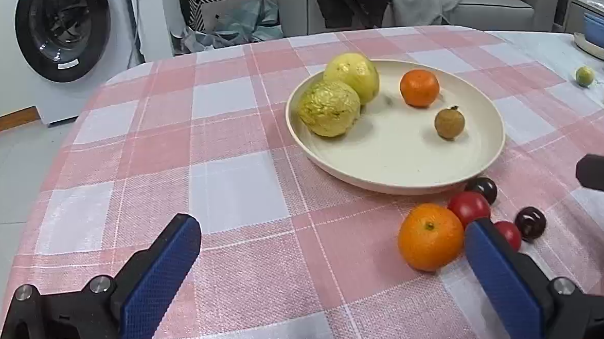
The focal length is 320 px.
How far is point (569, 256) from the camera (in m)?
0.17
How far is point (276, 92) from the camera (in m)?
0.36
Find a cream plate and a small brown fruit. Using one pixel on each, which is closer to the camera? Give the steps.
Cream plate: at (487, 158), depth ≈ 23.5 cm
Small brown fruit: at (449, 123), depth ≈ 26.8 cm
Comparison: 23.5 < 26.8
Closer: cream plate
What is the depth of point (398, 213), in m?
0.22
